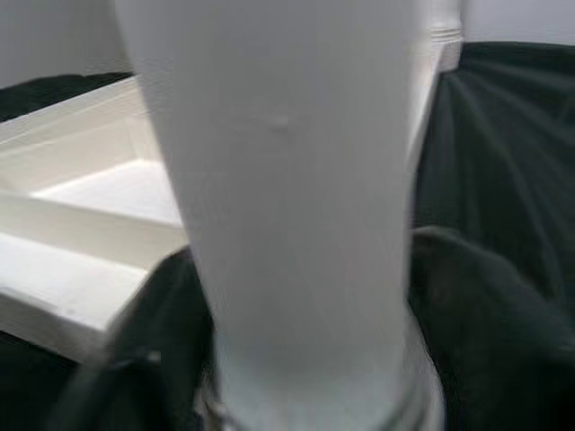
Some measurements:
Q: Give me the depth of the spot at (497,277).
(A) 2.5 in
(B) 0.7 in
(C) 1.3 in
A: (A) 2.5 in
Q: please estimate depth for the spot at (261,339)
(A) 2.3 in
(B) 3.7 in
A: (A) 2.3 in
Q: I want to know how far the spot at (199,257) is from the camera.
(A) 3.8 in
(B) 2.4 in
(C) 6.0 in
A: (B) 2.4 in
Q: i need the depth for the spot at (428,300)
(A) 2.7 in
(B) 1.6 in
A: (A) 2.7 in
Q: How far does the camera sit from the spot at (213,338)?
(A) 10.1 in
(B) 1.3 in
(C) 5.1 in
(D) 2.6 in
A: (D) 2.6 in
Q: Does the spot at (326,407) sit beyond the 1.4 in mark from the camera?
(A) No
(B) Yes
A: (B) Yes
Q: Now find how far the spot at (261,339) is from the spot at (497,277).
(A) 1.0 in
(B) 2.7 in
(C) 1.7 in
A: (C) 1.7 in
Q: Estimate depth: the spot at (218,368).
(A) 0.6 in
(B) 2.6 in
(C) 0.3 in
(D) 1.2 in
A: (B) 2.6 in
